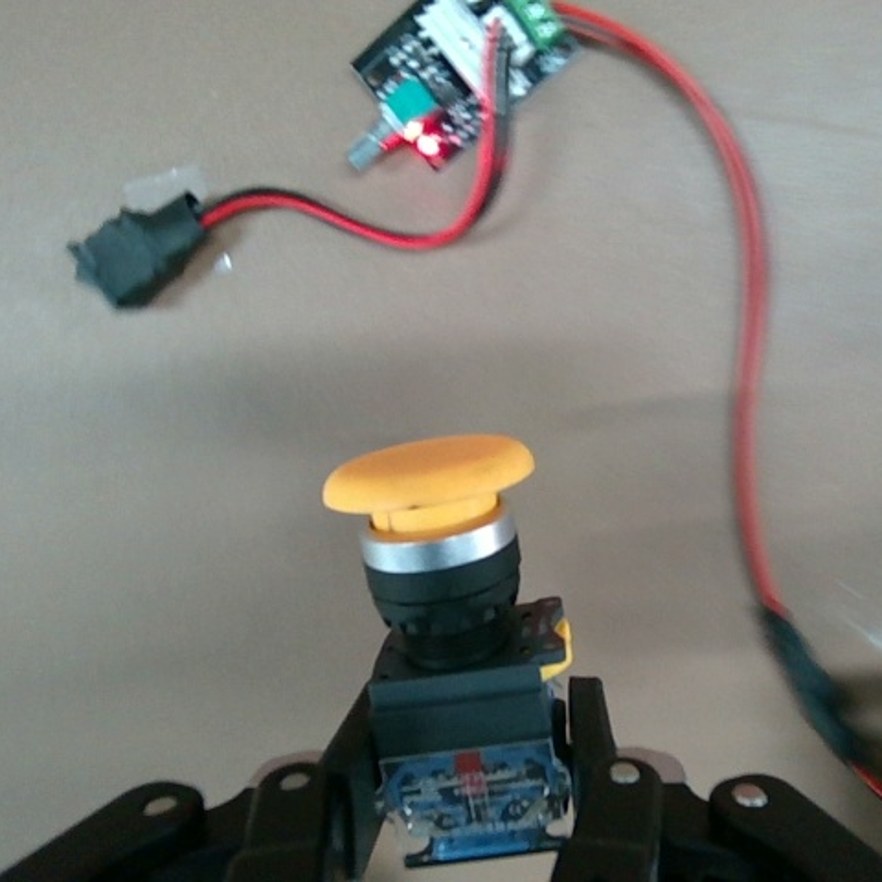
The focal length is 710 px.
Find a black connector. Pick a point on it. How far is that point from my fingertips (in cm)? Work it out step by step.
Where the fingertips would meet: at (482, 718), depth ≈ 16.4 cm
Black connector: at (136, 250), depth ≈ 19.4 cm
Forward = object depth − fingertip depth = 19.4 − 16.4 = 3.0 cm
Right of the fingertips ≈ -9.7 cm
Down from the fingertips ≈ -11.7 cm
Total distance = √(forward² + right² + down²) = √(3.0² + (-9.7)² + (-11.7)²) = 15.5 cm
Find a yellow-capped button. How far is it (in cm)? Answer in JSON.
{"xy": [432, 484], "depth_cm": 12.9}
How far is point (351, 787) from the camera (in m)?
0.12
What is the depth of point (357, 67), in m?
0.19
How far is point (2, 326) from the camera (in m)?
0.21
